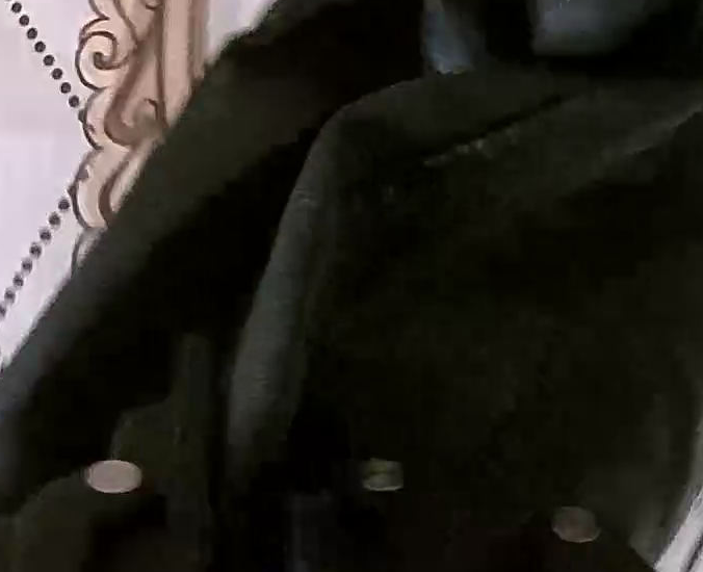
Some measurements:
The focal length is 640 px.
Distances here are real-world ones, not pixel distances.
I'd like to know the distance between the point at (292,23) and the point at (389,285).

approx. 7.3 centimetres

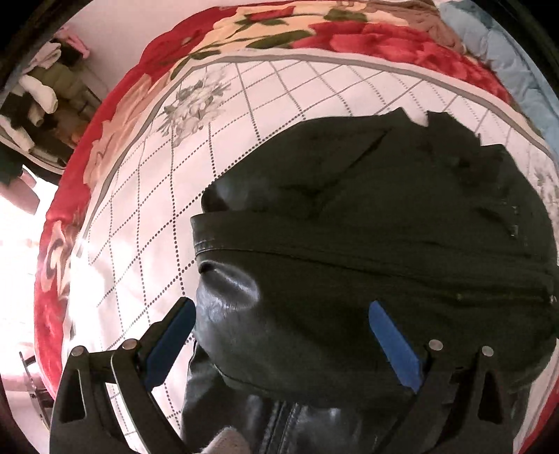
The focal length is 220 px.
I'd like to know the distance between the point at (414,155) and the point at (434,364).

approx. 18.0 centimetres

